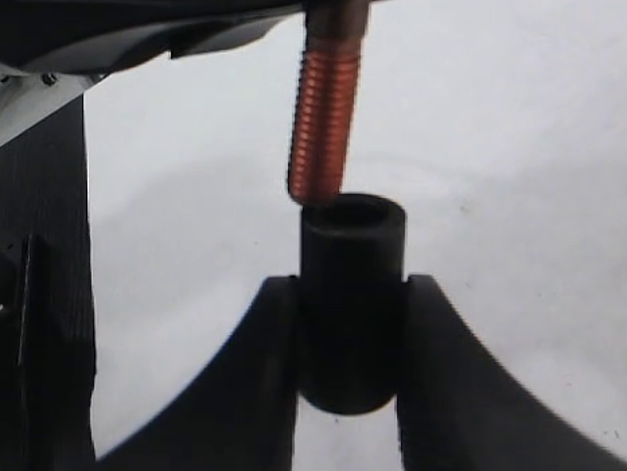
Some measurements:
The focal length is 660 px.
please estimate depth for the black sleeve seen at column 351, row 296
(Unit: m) Around 0.102 meters.
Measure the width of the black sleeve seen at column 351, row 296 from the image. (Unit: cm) Around 1.7 centimeters.
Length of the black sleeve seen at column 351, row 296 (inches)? Around 1.4 inches.
